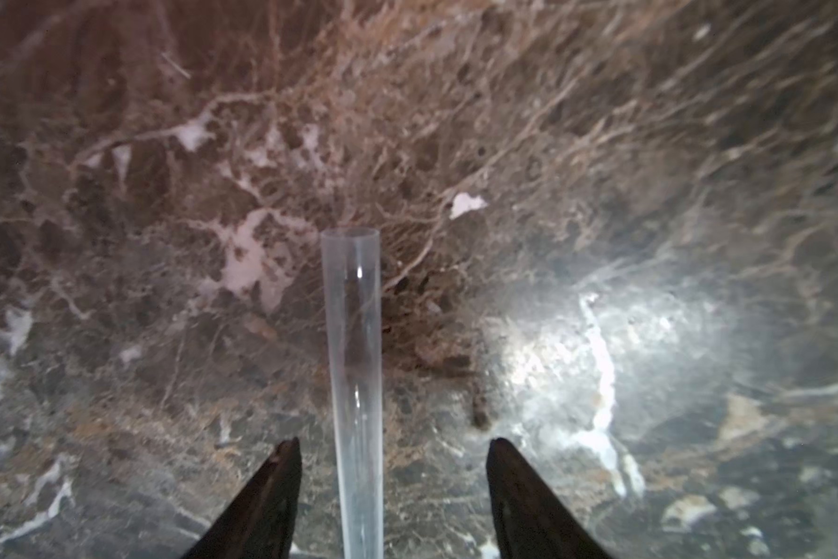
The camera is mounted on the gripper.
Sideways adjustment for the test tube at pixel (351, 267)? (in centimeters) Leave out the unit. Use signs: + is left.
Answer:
1.1
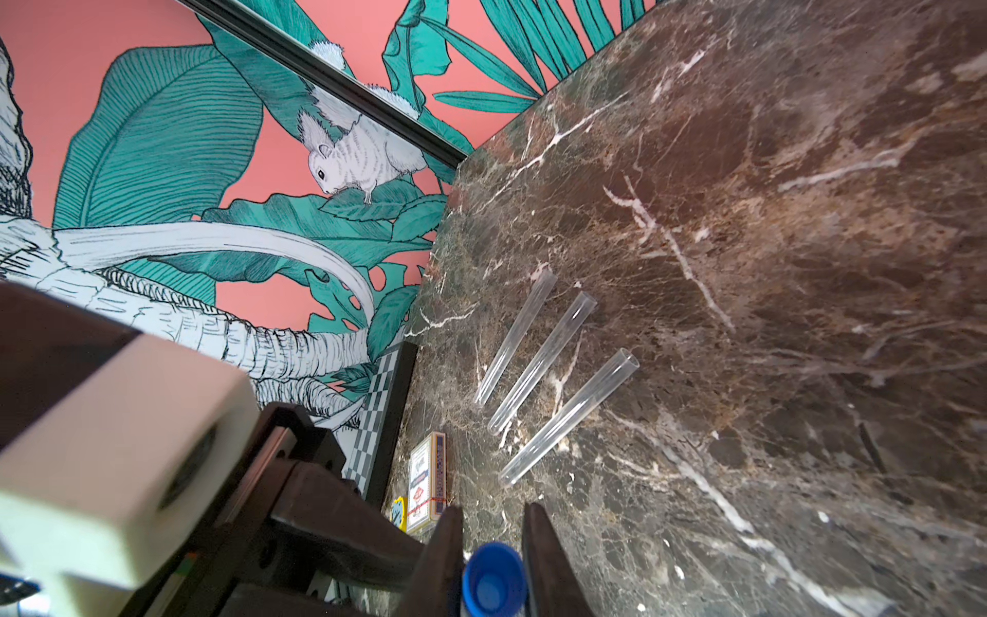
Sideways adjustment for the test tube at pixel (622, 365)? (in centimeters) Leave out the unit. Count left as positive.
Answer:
-8.3
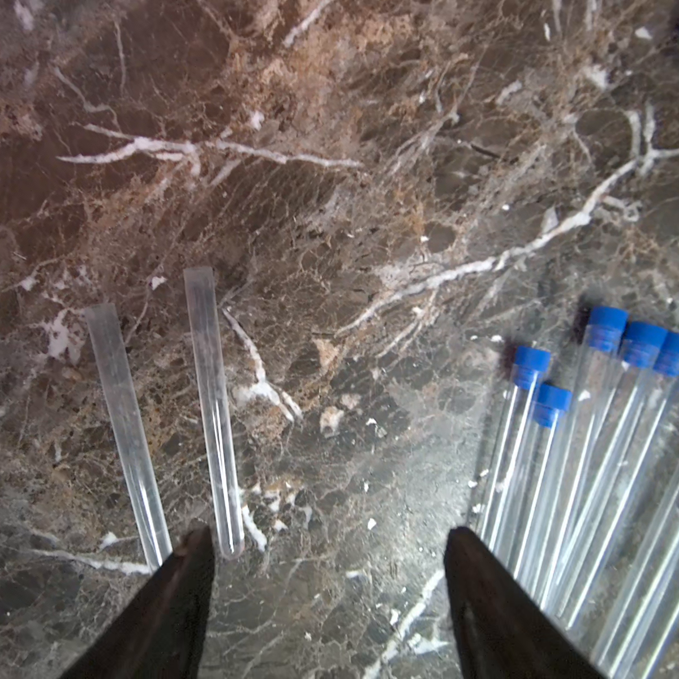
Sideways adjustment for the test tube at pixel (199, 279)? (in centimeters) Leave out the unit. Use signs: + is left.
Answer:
7.0
